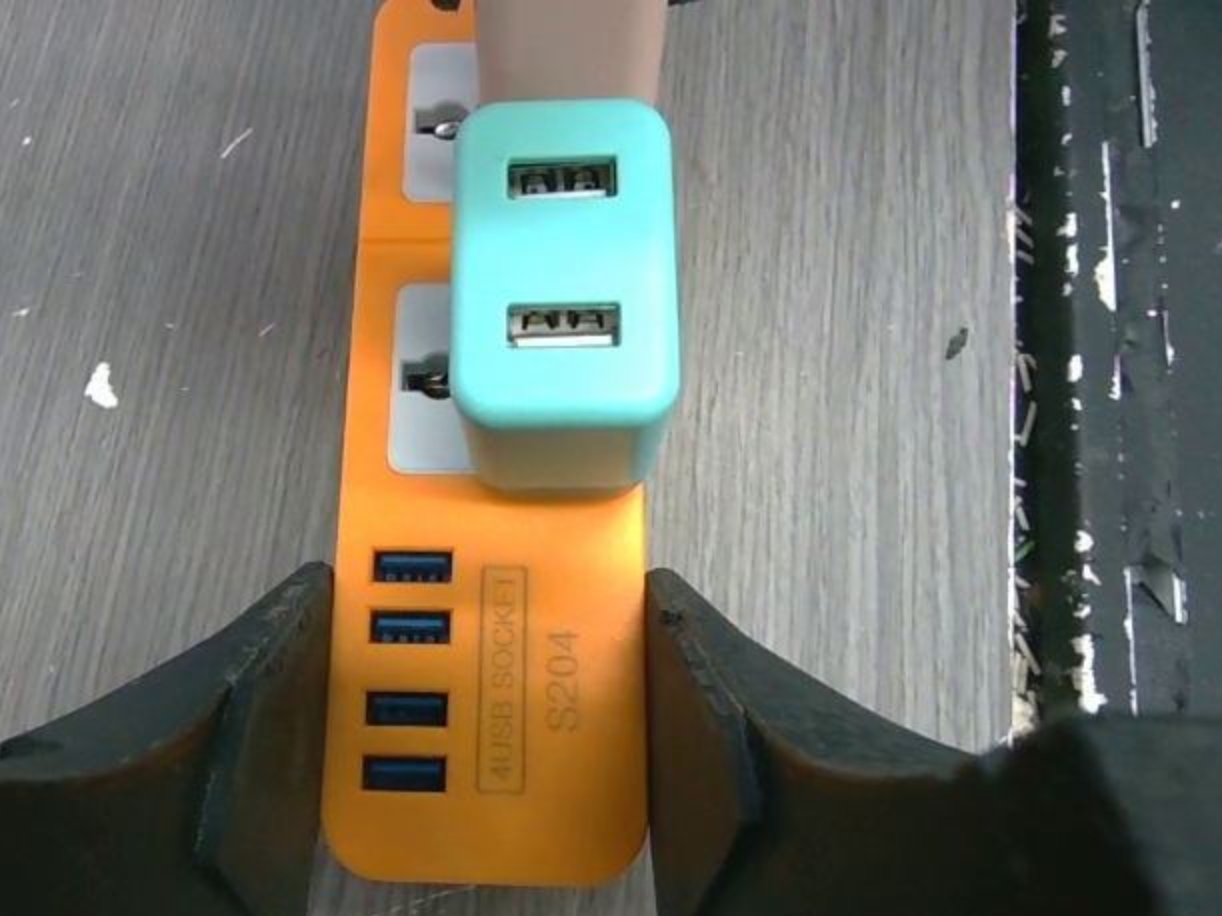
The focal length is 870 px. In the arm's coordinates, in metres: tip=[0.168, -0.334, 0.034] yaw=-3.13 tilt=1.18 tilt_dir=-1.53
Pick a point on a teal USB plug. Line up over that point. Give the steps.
Teal USB plug: at (563, 261)
Spot straight below the gripper: (480, 589)
Offset right in the picture ~ 0.014 m
Offset up in the picture ~ 0.024 m
Picture right, in the arm's axes = (cos(yaw), sin(yaw)) = (cos(-3.13), sin(-3.13)) = (-1.000, -0.012)
Picture up, in the arm's axes = (-sin(yaw), cos(yaw)) = (0.012, -1.000)
Move = offset right * picture right + offset up * picture up = 0.014 * (-1.000, -0.012) + 0.024 * (0.012, -1.000) = (-0.014, -0.024) m
Target = tip + move = (0.168, -0.334) + (-0.014, -0.024) = (0.154, -0.358) m
Length of the move = sqrt((-0.014)**2 + (-0.024)**2) = 0.028 m
Lined up already (within 0.02 m)? 0.028 >= 0.02, so no
